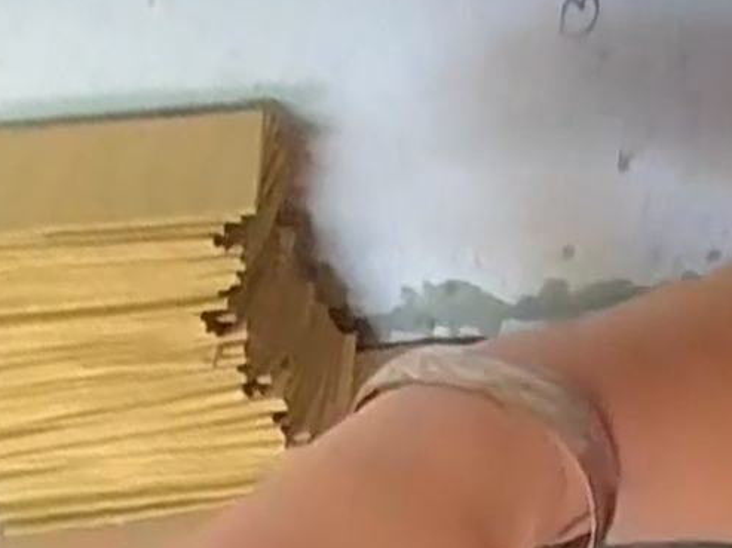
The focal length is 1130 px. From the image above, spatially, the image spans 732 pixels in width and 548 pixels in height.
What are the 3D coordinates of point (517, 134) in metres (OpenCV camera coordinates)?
(0.095, -0.088, 0.706)

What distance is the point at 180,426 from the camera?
0.618 m

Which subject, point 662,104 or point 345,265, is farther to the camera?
point 345,265

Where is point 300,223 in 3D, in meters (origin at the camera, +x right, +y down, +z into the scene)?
(-0.041, -0.032, 0.720)

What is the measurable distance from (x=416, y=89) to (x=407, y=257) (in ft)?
0.400

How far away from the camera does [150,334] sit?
590 millimetres

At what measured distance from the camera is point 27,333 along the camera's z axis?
1.963 feet

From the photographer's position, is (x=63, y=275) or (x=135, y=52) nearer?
(x=63, y=275)

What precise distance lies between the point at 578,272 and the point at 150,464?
31.5 cm

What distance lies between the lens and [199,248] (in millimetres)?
556

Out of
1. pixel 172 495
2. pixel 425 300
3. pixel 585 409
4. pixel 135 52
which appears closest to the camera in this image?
pixel 585 409

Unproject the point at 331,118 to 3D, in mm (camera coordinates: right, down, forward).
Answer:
(-21, -98, 710)

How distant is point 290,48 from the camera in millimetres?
688

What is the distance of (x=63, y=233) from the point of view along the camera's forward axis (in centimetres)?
56.5

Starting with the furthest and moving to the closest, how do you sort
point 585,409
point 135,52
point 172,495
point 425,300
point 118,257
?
point 425,300 → point 135,52 → point 172,495 → point 118,257 → point 585,409

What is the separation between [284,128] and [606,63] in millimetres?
201

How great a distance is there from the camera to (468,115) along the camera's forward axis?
0.711 meters

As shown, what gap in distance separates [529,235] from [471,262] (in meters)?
0.046

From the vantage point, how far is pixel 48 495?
2.121ft

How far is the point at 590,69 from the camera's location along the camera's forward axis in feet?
2.185

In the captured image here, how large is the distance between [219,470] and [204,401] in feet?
0.153

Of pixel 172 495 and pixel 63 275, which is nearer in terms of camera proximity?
pixel 63 275

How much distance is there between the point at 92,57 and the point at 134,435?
0.240 meters
